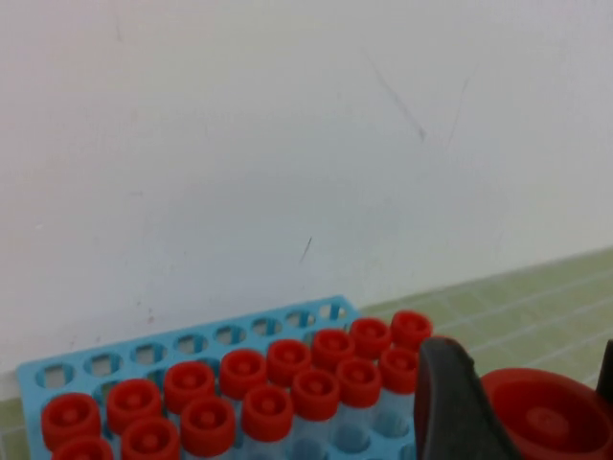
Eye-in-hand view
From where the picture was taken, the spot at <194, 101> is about 16.5 inches away.
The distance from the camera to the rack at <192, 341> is 18.5 inches.
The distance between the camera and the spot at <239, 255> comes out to 19.5 inches.
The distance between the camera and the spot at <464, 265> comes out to 25.4 inches.
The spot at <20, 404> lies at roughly 18.8 inches from the camera.
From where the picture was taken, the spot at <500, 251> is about 26.1 inches away.
